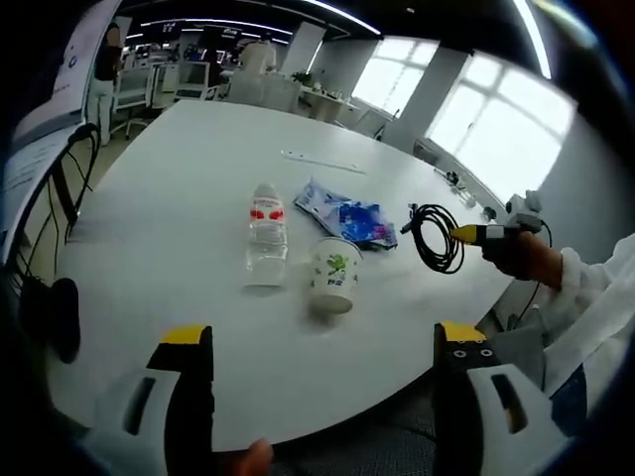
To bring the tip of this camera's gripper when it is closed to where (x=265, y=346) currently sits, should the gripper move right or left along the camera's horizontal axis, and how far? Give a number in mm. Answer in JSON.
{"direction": "left", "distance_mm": 60}

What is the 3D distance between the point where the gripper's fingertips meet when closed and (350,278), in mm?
124

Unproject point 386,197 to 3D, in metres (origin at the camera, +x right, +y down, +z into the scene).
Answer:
(0.186, -0.114, 0.597)

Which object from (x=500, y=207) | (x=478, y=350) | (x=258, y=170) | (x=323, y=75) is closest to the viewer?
(x=478, y=350)

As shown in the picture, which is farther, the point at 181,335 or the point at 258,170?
the point at 258,170

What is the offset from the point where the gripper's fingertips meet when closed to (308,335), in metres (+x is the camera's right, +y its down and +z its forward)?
(-0.016, 0.066, 0.101)

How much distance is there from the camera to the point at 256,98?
0.985m

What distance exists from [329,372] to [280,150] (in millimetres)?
556

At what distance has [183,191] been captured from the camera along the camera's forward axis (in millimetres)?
302

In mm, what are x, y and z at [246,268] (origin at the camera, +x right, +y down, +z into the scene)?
(-101, 42, 258)

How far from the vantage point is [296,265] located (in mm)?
295

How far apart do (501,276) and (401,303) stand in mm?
676

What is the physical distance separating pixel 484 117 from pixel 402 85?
1751 mm

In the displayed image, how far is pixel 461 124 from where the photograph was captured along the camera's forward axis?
2041mm

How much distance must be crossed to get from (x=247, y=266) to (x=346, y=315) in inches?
5.73

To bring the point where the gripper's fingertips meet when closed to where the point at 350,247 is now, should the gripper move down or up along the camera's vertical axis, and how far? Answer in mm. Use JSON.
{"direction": "up", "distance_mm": 36}

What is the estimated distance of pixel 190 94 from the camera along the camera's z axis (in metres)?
1.661

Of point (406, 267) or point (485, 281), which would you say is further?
point (485, 281)

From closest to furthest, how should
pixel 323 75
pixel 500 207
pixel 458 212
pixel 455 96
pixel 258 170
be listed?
pixel 258 170 < pixel 458 212 < pixel 500 207 < pixel 455 96 < pixel 323 75

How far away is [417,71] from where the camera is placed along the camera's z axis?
8.177 ft

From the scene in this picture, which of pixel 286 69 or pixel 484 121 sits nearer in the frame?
pixel 484 121

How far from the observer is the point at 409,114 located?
2.702 m

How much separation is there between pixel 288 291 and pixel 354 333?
0.337 ft

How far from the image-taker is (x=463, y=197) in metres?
1.301

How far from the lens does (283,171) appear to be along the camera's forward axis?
47.5 centimetres

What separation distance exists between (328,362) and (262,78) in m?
1.338

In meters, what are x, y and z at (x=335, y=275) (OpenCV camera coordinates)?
(0.014, 0.045, 0.237)
